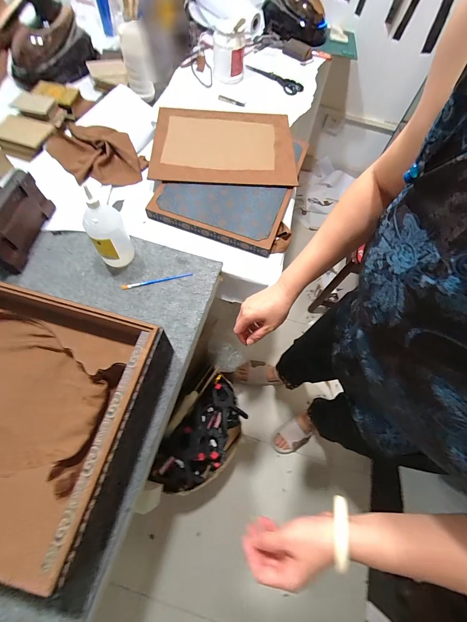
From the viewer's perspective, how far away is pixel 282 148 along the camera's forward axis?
2.726ft

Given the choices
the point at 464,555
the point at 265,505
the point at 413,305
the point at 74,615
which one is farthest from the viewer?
the point at 265,505

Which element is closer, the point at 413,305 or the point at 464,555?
the point at 413,305

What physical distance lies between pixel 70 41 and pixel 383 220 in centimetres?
151.7

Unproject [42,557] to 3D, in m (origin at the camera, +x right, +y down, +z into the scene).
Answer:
(-0.239, 0.308, 0.335)

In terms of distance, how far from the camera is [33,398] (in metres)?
0.469

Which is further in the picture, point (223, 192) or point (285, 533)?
point (223, 192)

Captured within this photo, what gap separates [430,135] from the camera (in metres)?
0.199

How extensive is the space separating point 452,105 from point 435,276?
0.114m

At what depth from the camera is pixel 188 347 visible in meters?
0.581

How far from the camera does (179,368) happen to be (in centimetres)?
55.6

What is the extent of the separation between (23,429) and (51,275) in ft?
1.149

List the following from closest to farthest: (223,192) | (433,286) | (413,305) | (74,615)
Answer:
(433,286) < (413,305) < (74,615) < (223,192)

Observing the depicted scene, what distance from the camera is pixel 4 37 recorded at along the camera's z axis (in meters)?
0.977

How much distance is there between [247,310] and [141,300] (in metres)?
0.280

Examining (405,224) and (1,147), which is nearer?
(405,224)

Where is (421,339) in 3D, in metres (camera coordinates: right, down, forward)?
(0.149, 0.022, 0.211)

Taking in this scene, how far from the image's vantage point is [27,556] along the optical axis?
33.6 cm

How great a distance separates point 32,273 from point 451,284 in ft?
2.526

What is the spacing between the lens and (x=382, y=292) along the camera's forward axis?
0.798 ft

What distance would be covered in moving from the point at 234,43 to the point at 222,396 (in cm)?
136.9

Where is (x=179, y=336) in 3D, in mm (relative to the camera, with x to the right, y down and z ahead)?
(-119, 57, 591)

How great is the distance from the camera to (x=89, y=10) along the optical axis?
5.565 feet
